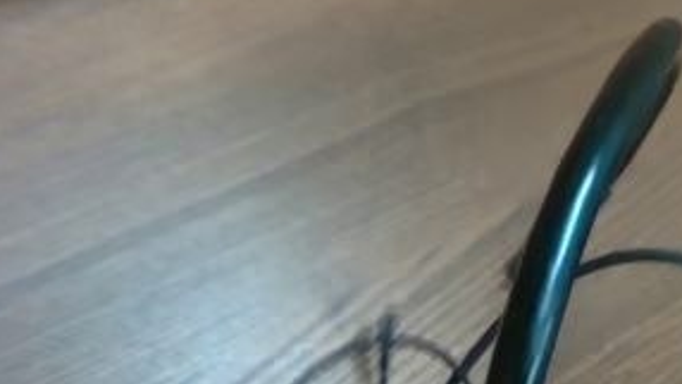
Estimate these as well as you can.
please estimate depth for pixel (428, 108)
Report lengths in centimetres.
It's about 56.6 cm away.
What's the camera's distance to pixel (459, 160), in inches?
21.9 in from the camera.
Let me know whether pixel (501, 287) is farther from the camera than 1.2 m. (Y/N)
N
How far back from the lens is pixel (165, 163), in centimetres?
50.4 cm from the camera.
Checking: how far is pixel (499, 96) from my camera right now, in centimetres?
58.7 cm, roughly.
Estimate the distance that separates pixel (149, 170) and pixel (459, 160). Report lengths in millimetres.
Straight line: 207 mm.
